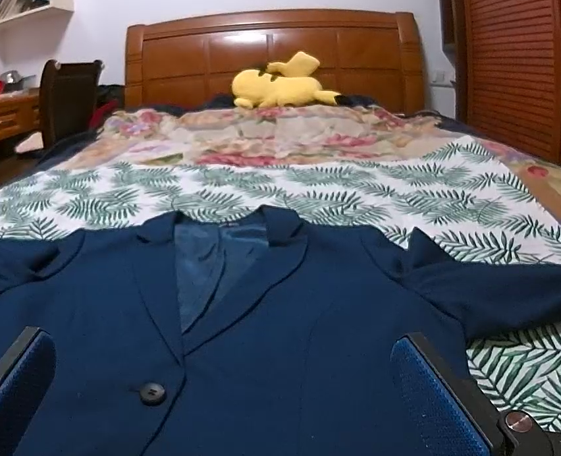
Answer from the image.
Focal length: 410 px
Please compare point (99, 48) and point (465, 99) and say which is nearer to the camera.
point (465, 99)

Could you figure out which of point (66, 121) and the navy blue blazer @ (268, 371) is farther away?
point (66, 121)

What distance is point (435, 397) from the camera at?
0.09 m

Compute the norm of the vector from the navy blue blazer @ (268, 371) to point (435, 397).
0.22 m

